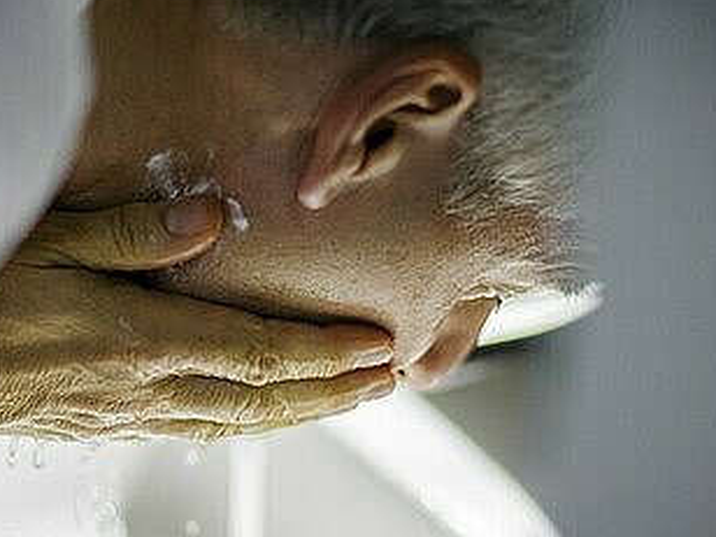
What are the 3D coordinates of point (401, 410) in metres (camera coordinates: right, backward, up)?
(0.02, -0.92, -0.07)

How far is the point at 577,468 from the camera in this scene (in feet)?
1.88

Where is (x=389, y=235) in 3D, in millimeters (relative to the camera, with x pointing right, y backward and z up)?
(12, -703, 12)

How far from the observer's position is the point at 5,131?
1.83ft

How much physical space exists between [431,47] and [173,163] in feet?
0.35

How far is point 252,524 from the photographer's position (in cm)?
102

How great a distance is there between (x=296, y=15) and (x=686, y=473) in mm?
201

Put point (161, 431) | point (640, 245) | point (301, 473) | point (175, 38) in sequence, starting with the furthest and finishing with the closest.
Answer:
point (301, 473), point (161, 431), point (175, 38), point (640, 245)

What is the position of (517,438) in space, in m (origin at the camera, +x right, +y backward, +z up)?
(0.07, -0.81, -0.07)

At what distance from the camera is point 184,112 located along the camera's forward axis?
2.15 ft

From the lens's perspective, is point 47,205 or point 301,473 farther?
point 301,473

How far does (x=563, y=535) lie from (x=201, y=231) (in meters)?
0.19

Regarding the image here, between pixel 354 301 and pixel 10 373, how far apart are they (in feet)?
0.46

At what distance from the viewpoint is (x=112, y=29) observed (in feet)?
2.04

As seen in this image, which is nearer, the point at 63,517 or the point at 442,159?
the point at 442,159

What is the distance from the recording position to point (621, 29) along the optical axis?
559 mm

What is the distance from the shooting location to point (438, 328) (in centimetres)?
76

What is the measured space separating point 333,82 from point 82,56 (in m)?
0.09

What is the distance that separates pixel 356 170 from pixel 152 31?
90 millimetres

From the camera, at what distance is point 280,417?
783mm

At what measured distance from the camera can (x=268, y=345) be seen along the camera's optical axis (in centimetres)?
74

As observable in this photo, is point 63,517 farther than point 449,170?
Yes

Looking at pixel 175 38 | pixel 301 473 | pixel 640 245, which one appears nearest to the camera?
pixel 640 245
